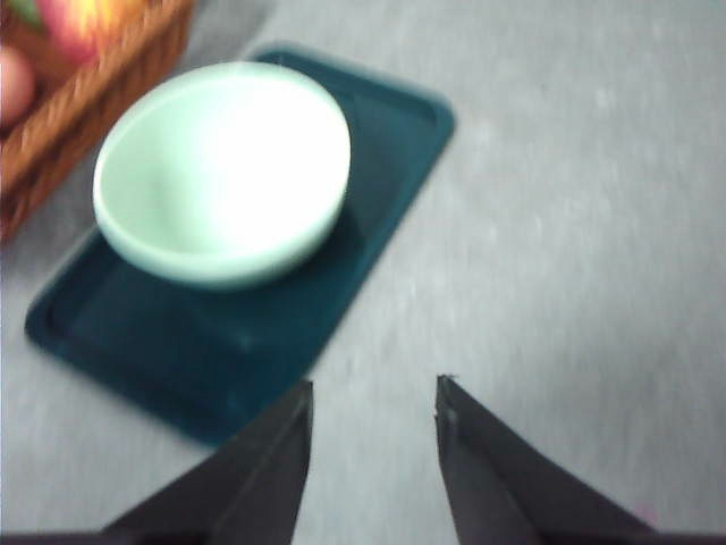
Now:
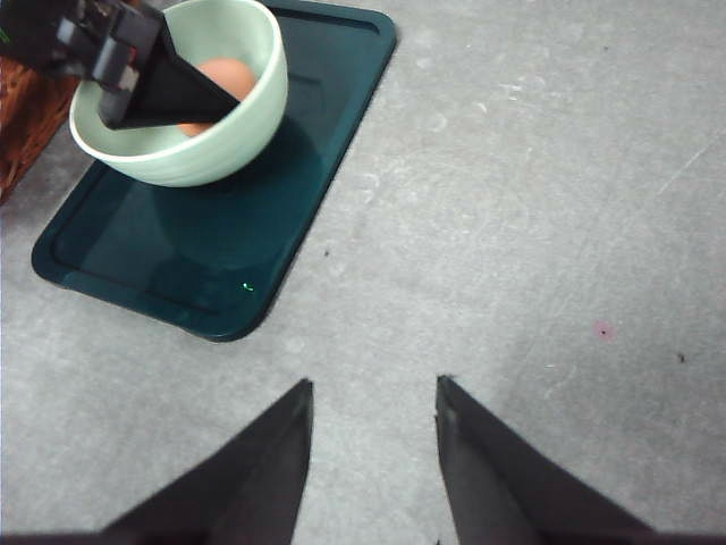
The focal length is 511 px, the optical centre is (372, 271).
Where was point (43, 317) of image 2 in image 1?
[30, 387]
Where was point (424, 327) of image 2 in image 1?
hidden
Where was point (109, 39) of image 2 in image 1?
moved
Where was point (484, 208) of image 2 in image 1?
[526, 341]
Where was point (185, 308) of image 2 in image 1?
[186, 409]
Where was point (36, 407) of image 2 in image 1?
[10, 495]
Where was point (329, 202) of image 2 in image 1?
[358, 304]
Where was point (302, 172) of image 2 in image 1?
[333, 263]
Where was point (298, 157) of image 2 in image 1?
[332, 245]
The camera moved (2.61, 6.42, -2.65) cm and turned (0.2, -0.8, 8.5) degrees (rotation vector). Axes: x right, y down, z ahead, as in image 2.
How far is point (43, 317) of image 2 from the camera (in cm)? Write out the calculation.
Same point in image 1: (30, 387)
Lens distortion: small
Without the rotation = (30, 387) rotated by (-0.2, 0.8, -8.5) degrees = (61, 436)
Shift in y = 436 - 317 = 119 px
Pixels from centre = 436 - 271 = 165 px
Depth = (focal length · move down - pixels from centre · move ahead) / shift = (511 · 6.42 - 165 · (-2.65)) / 119 = (3280.62 - (-437.25)) / 119 = 3717.87 / 119 = 31.2 cm
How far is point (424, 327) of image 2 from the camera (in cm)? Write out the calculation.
Same point in image 1: hidden, so can't triangulate
Depth ≈ 28.0 cm
